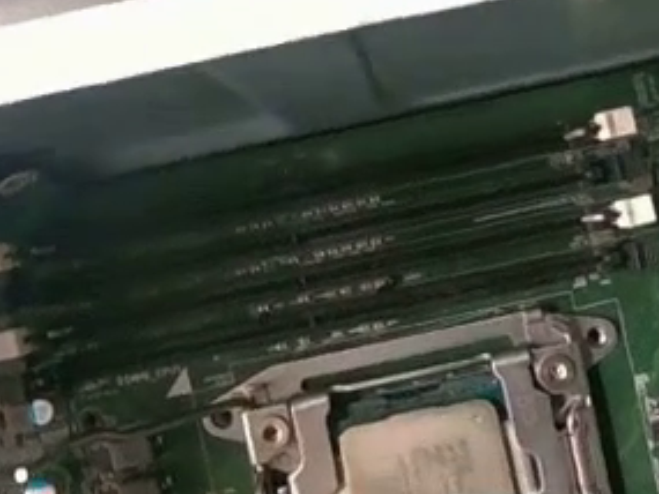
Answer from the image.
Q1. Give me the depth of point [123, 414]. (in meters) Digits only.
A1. 0.235

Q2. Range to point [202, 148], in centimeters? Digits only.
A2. 23.1

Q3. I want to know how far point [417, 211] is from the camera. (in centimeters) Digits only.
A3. 22.4

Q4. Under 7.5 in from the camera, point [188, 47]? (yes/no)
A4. yes

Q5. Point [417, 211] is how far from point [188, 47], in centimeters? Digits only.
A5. 14.9

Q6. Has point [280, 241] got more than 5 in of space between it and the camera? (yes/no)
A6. yes

